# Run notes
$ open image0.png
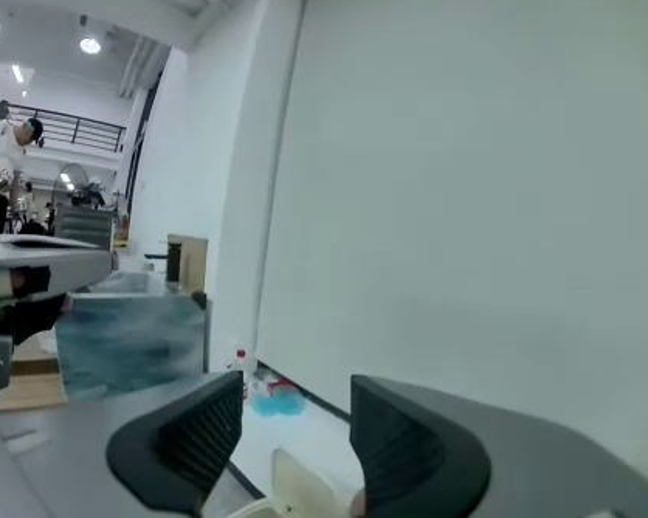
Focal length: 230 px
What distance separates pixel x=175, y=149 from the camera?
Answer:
1.26 metres
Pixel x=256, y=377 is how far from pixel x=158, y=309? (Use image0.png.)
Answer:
0.53 metres
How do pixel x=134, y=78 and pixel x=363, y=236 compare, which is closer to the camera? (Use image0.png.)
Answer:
Pixel x=363, y=236
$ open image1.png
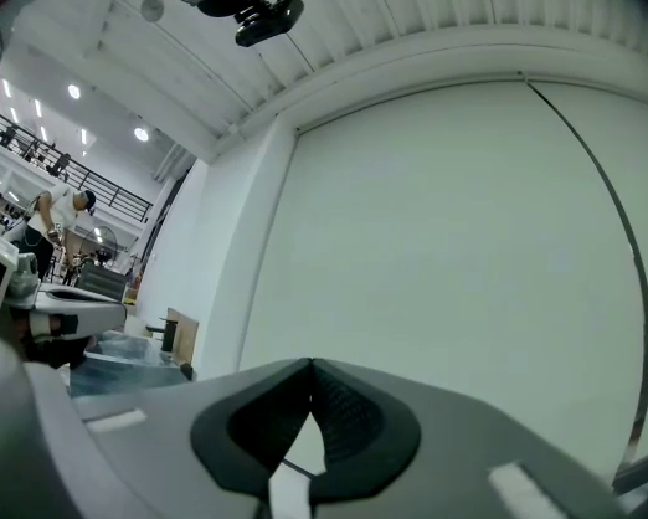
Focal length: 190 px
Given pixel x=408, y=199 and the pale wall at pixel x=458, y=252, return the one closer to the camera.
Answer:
The pale wall at pixel x=458, y=252
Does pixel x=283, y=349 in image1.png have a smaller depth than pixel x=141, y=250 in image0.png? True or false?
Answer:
True
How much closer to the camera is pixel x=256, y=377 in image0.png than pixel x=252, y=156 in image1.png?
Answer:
0.25 metres
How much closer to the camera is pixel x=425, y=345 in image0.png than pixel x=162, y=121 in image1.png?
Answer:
0.70 metres
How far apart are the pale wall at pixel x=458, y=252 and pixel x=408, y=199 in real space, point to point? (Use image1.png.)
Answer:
0.29 metres
